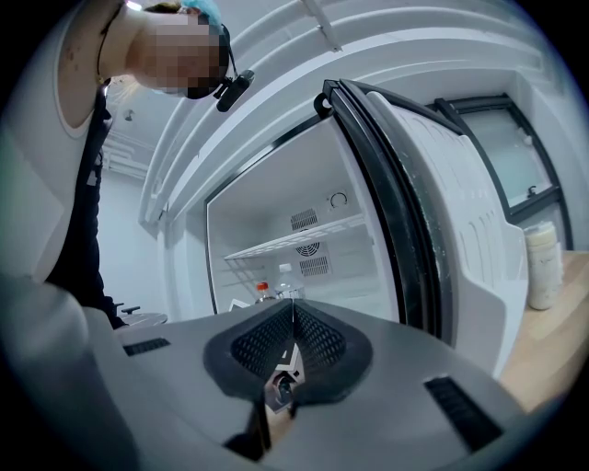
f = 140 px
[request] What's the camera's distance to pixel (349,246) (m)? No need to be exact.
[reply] About 0.35 m.
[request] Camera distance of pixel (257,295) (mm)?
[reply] Around 400 mm.
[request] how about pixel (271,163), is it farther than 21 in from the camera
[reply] nope
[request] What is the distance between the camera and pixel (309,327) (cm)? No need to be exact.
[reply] It's roughly 8 cm from the lens.
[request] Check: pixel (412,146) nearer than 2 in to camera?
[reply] nope
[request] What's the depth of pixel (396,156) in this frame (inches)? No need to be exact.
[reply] The camera is 4 in from pixel (396,156).
